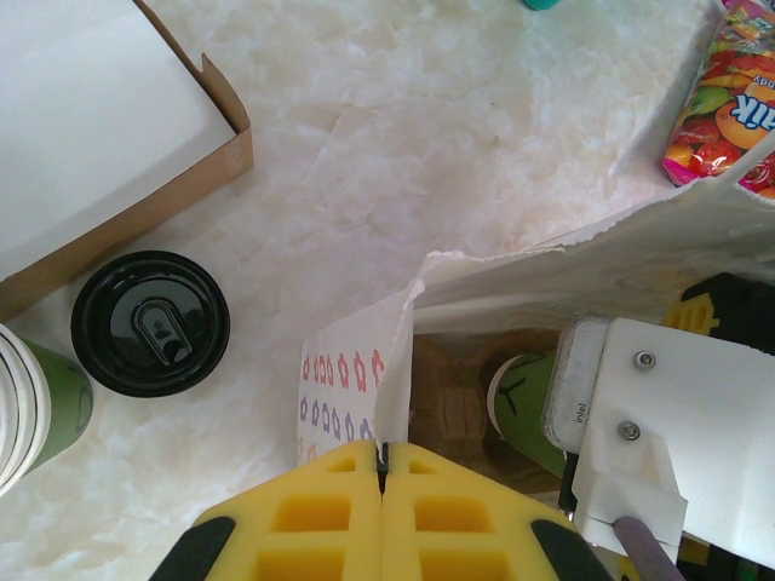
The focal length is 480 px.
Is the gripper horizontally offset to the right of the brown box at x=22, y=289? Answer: Yes.
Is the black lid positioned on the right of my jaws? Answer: No.
